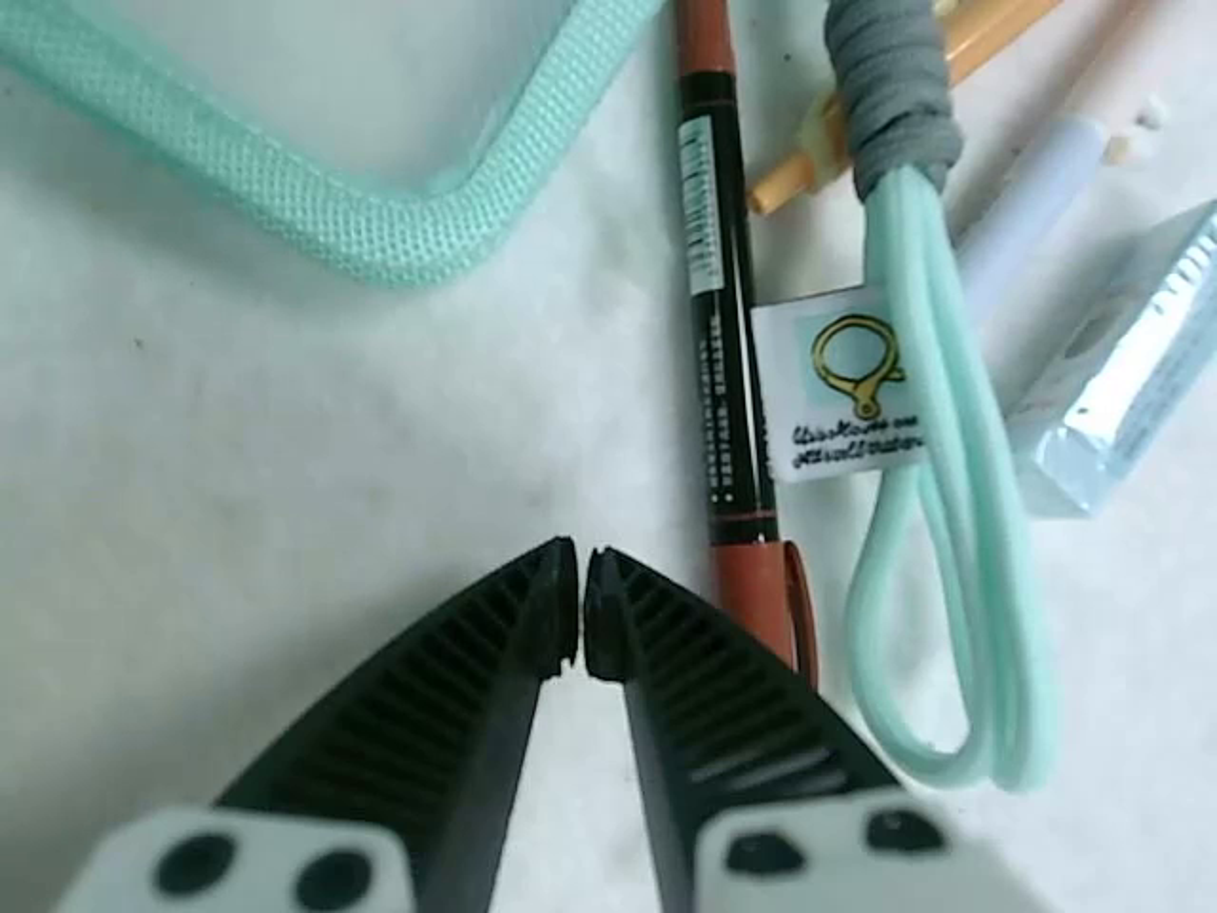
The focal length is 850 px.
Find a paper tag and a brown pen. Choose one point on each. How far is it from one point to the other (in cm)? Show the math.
Paper tag: pixel (839, 400), depth ~ 15.1 cm
Brown pen: pixel (757, 569), depth ~ 15.5 cm
Difference in the image plane ~ 3.3 cm
Depth difference = 15.5 - 15.1 = 0.4 cm
Straight-line distance = sqrt(difference in the image plane**2 + depth difference**2) = sqrt(3.3**2 + 0.4**2) = 3.3 cm
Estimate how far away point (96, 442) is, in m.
0.15
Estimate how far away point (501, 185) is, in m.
0.15
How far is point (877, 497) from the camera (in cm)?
16.9
